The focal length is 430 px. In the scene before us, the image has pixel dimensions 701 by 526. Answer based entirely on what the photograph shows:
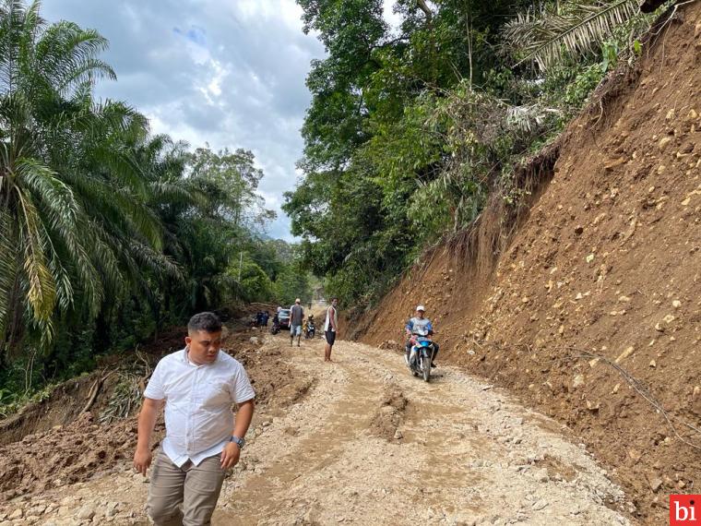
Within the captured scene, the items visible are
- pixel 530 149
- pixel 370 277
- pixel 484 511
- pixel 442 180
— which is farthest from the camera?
pixel 370 277

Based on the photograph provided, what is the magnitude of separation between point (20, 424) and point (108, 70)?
31.9ft

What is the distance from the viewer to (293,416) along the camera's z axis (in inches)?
237

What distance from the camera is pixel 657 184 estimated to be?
5.95 meters

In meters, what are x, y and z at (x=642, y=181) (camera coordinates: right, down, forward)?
(4.28, -1.20, 6.32)

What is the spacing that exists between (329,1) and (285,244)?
43911 millimetres

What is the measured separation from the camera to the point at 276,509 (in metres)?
3.57

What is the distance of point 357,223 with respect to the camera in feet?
60.8

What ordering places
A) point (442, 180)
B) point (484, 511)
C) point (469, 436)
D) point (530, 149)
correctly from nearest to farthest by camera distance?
point (484, 511)
point (469, 436)
point (530, 149)
point (442, 180)

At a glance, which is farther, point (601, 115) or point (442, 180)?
point (442, 180)

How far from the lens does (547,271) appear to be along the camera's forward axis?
25.7 feet

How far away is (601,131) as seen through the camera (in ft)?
25.8

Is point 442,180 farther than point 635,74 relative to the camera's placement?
Yes

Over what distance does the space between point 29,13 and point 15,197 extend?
14.3ft

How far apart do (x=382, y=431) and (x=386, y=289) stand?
1205 centimetres

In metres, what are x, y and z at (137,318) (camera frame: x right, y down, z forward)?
(-10.40, 2.73, 21.12)

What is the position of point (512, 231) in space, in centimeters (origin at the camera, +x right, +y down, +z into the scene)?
(380, -75, 1013)

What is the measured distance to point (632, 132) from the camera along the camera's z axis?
275 inches

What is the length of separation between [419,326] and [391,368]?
1.54 m

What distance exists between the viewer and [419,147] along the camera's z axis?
12336 millimetres

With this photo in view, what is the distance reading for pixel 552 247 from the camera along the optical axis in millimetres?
7980

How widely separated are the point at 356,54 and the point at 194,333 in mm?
18150

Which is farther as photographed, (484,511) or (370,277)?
(370,277)
